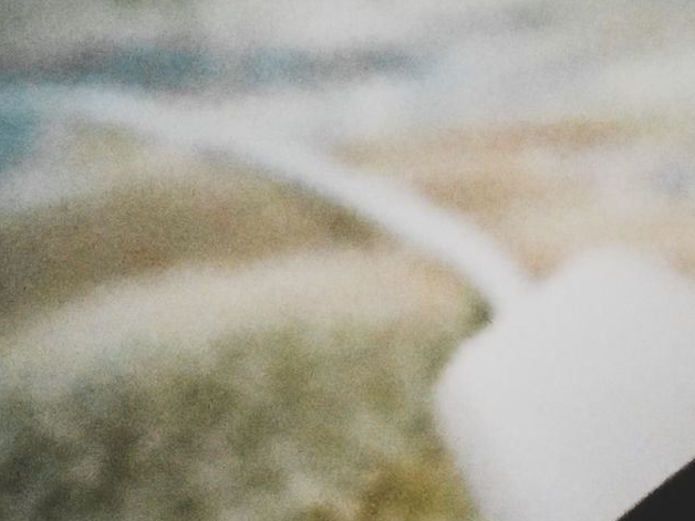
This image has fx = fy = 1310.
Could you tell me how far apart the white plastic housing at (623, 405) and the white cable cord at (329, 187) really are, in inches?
1.4 inches
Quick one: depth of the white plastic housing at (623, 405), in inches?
1.7 inches
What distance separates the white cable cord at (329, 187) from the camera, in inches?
3.0 inches
